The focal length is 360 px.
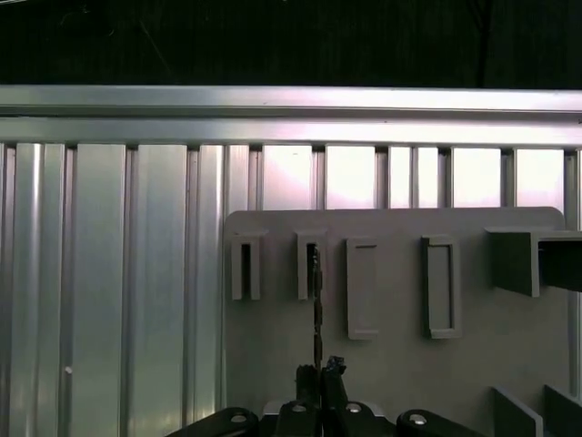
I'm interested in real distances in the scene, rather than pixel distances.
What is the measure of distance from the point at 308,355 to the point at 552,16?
131.7 centimetres

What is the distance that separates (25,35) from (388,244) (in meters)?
1.292

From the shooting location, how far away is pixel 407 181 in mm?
224

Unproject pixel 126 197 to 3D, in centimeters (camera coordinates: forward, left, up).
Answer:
(22.7, 10.4, 1.6)

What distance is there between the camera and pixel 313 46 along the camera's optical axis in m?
1.038

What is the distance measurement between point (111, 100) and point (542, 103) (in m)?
0.272

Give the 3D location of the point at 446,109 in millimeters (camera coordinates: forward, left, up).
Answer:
(225, -98, 71)

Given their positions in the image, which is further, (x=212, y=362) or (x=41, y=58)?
(x=41, y=58)

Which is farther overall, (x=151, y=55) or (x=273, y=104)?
(x=151, y=55)

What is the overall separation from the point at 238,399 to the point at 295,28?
1.060 meters

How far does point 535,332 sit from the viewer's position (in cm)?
21.8

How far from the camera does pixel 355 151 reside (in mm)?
225

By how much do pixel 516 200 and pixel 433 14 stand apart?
104.7 cm

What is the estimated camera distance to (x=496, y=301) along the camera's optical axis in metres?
0.218

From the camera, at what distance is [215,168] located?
0.226m

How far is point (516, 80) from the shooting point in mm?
1041

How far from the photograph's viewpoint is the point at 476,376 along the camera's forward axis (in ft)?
0.713

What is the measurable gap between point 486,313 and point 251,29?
1051 millimetres

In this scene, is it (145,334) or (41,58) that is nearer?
(145,334)

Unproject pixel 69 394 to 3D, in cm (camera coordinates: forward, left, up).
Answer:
(22.6, 14.1, -11.0)

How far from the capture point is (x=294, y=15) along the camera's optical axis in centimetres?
104.0
